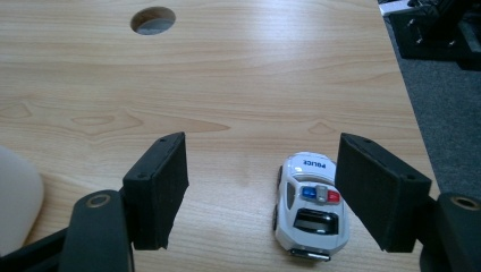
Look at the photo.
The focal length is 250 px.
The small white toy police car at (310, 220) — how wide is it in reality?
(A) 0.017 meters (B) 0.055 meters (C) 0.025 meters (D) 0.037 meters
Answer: D
